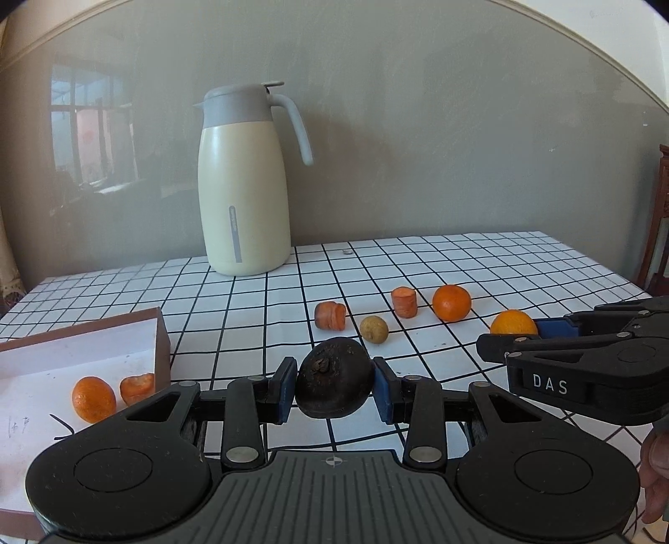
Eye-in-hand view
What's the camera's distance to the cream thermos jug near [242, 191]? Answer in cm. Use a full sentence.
The cream thermos jug near [242, 191] sits 38.7 cm from the camera.

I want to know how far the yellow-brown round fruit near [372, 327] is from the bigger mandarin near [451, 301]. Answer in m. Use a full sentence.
The estimated distance from the bigger mandarin near [451, 301] to the yellow-brown round fruit near [372, 327] is 0.092 m.

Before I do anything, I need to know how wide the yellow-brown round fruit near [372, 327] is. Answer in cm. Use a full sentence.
Side to side, the width of the yellow-brown round fruit near [372, 327] is about 2.8 cm.

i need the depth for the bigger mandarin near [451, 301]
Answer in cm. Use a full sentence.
The range from the camera to the bigger mandarin near [451, 301] is 31.2 cm.

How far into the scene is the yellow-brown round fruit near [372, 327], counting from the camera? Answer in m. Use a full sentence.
From the viewpoint of this photo, the yellow-brown round fruit near [372, 327] is 0.290 m away.

